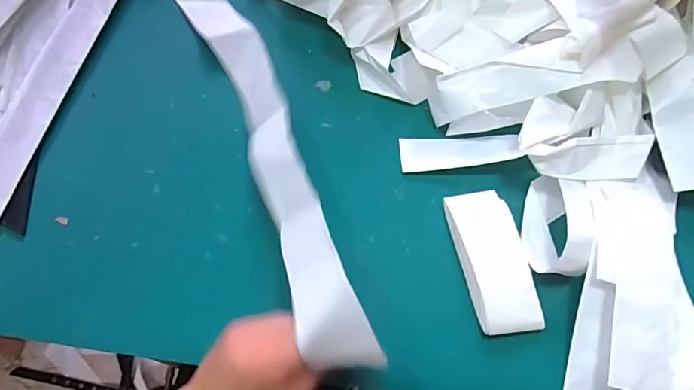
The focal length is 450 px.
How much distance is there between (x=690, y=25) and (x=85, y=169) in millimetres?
583

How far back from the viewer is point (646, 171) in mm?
412

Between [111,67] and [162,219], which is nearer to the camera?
[162,219]

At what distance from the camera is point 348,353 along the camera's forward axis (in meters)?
0.272

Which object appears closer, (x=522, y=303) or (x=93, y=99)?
(x=522, y=303)

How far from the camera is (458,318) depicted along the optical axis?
0.354m

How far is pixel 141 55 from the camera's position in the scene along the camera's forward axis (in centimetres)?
45.1

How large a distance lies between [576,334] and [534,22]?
0.286 metres

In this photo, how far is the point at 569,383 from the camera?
333 mm

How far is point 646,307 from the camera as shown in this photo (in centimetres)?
33.5

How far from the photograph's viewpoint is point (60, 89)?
0.421 metres

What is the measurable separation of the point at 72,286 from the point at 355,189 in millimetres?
240

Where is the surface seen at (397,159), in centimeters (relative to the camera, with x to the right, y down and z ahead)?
(4.6, -3.3, 41.5)

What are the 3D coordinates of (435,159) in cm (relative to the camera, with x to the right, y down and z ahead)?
(8.2, -3.2, 41.2)

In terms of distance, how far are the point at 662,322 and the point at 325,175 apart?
0.286 metres

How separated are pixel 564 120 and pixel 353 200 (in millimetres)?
200

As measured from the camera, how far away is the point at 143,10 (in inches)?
18.68

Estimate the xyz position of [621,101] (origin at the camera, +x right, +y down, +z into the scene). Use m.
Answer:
(0.267, -0.091, 0.434)

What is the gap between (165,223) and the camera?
38.1cm

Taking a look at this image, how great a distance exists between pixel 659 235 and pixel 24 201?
1.749 ft
